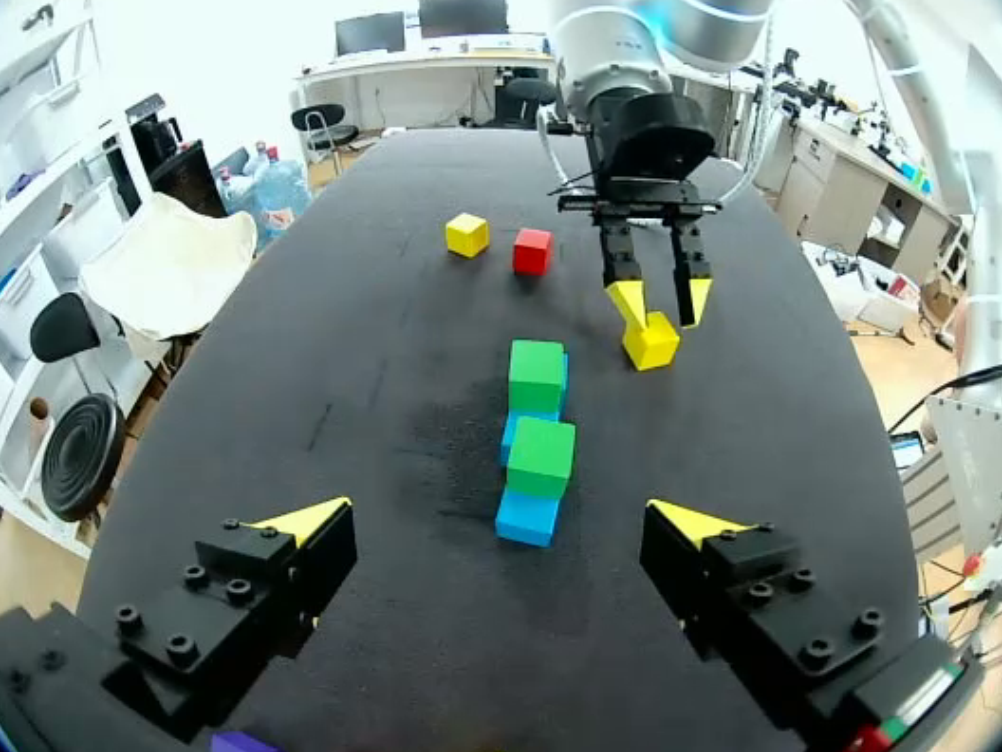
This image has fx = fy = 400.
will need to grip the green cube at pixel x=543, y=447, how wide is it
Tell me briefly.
Around 3.0 cm, I'd say.
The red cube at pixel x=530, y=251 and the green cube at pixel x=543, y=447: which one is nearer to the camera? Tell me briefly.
The green cube, it seems.
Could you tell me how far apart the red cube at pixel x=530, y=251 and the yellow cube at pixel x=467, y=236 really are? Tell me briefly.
Estimated: 6.3 cm.
